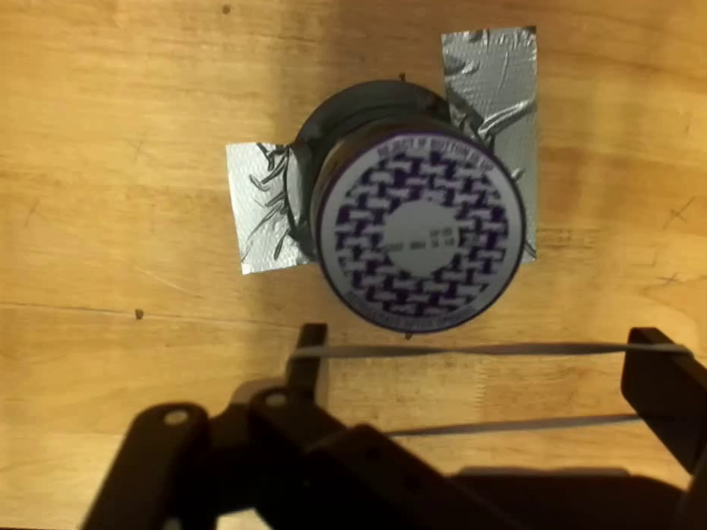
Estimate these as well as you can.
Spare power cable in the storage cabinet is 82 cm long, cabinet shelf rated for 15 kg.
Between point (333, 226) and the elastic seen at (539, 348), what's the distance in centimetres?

20.6 cm.

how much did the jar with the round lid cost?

I can't tell what it cost from a photo.

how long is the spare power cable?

The spare power cable is 82 cm long.

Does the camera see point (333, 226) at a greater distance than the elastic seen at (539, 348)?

No.

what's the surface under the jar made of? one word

Wood

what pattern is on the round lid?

purple and whitish basket weave

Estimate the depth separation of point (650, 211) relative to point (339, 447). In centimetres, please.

21.3 cm.

